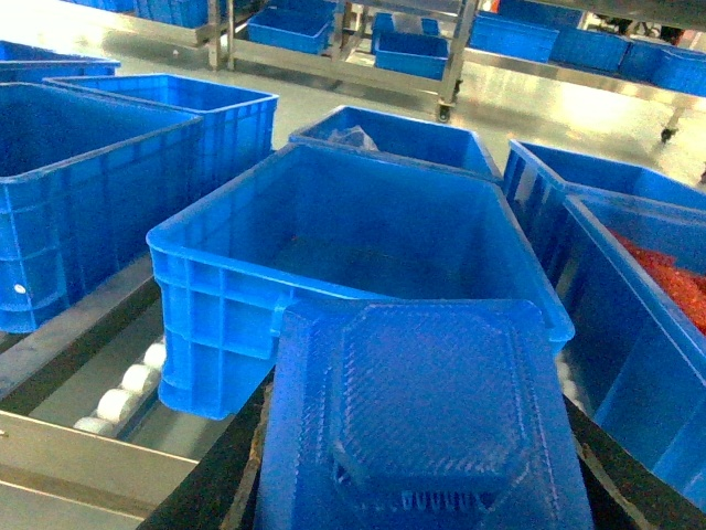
[INFO] camera-to-pixel (484, 443) distance (m): 0.061
[INFO] pixel (511, 149) depth estimate (m): 1.052
[INFO] pixel (172, 144) depth from viewpoint (m): 0.655
[INFO] pixel (43, 101) distance to camera (m): 0.753
[INFO] pixel (102, 431) depth (from camera) (m): 0.392
